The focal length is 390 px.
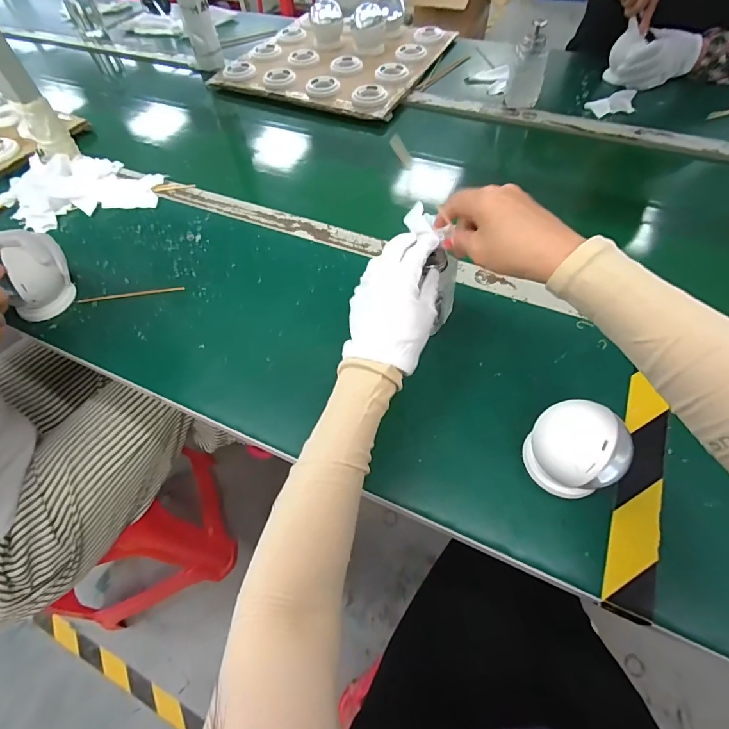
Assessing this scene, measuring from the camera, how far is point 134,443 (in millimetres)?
616

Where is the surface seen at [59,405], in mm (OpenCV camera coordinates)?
(-569, 76, 735)

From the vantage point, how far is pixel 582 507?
36.5 centimetres

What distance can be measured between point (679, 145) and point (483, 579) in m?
0.823

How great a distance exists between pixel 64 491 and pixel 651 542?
70.6cm

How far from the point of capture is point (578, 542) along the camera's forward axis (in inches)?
13.92

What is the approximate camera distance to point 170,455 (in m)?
0.696

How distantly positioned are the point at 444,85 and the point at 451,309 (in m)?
0.667

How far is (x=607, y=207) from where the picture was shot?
1101mm

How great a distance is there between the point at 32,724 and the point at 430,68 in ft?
5.771

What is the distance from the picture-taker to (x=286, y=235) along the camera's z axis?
0.599m

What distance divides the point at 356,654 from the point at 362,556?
0.213m

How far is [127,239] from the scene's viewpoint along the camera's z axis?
24.17 inches

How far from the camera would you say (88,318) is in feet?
1.754

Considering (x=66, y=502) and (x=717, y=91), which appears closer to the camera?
(x=66, y=502)

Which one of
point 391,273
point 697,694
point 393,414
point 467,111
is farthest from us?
point 697,694

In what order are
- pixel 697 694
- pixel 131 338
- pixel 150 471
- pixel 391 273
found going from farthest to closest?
pixel 697 694 → pixel 150 471 → pixel 131 338 → pixel 391 273

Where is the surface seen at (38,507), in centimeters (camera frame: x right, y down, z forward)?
(-44.5, 19.6, 53.7)

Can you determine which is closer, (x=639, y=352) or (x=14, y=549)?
(x=639, y=352)

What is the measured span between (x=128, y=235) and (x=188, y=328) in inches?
9.49

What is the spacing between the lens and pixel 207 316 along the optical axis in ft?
1.708

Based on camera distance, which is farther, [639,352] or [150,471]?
[150,471]

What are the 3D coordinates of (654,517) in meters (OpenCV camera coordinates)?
(0.264, 0.139, 0.359)
